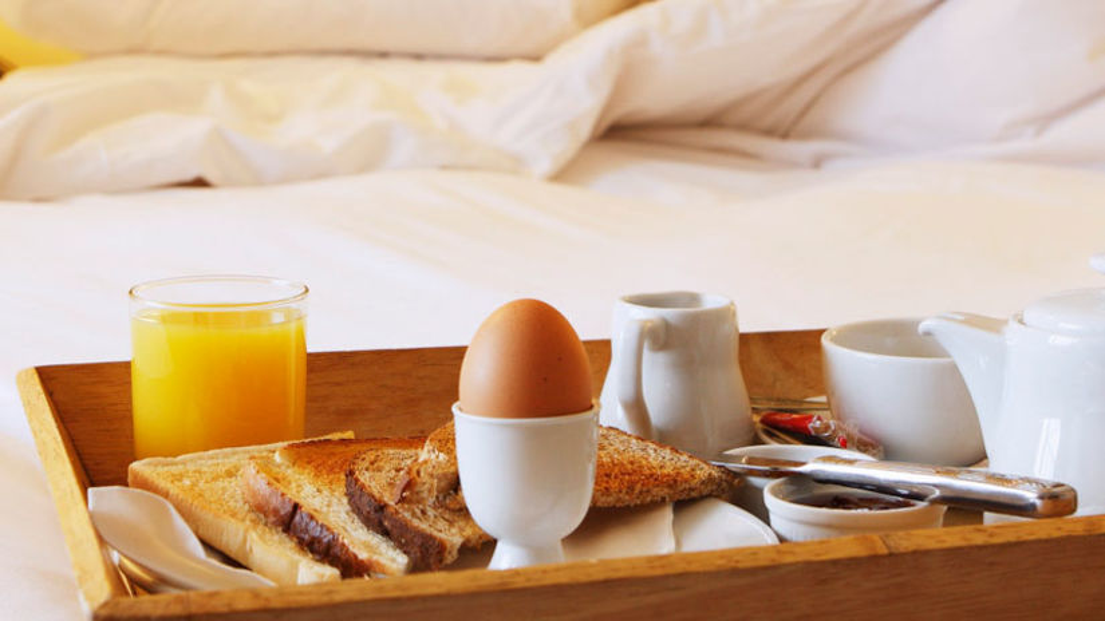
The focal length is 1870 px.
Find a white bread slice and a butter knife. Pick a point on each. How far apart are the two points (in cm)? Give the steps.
White bread slice: pixel (229, 510), depth ≈ 68.7 cm
Butter knife: pixel (923, 483), depth ≈ 66.3 cm
Difference in the image plane ≈ 25.0 cm
Depth difference = 68.7 − 66.3 = 2.4 cm
Distance = √(difference in the image plane² + depth difference²) = √(25.0² + 2.4²) = 25.1 cm
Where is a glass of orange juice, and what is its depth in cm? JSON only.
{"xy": [217, 363], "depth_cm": 77.6}
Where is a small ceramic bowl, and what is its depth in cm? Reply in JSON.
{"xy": [840, 518], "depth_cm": 64.4}
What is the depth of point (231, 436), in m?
0.78
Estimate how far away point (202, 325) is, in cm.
77.1
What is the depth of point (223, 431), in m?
0.78
